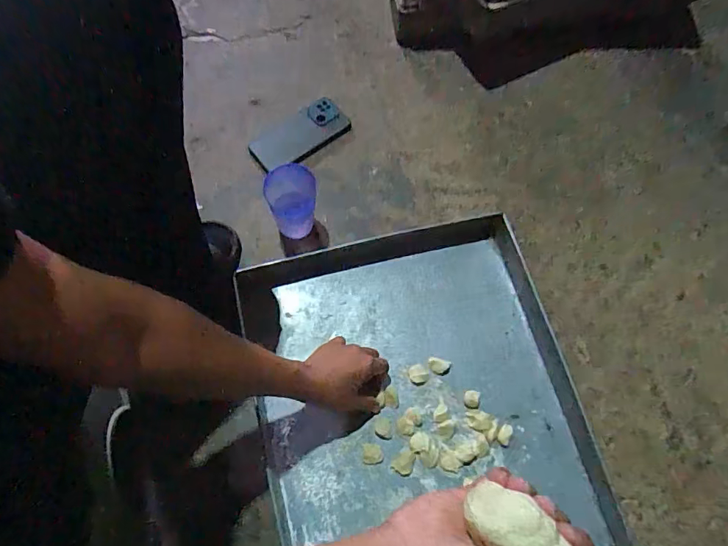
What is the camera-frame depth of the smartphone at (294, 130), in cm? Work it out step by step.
Opposite edges: (257, 164), (341, 110)
Actual size across the line of sight ≈ 17.1 cm
Size in pixels = √((341 - 257)² + (164 - 110)²) = 100 px
Focal length ≈ 470 px
Distance = focal length · actual size / size in pixels = 470 · 17.1 / 100 = 80.4 cm
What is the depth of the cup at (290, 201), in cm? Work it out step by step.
Opposite edges: (292, 162), (292, 240)
Actual size across the line of sight ≈ 11.7 cm
Size in pixels = 240 - 162 = 78 px
Distance = focal length · actual size / size in pixels = 470 · 11.7 / 78 = 70.5 cm
